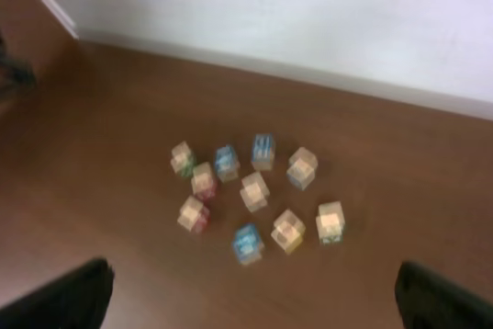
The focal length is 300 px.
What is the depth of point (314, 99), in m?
0.542
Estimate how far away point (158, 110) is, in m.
0.639
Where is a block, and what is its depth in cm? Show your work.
Position in the image: (255, 191)
Opposite edges: (247, 177), (262, 207)
Size in the image = √((262 − 247)² + (207 − 177)²) = 34 px
True size ≈ 5.3 cm
Distance = focal length × true size / size in the image = 300 × 5.3 / 34 = 46.8 cm
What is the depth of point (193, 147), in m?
0.562
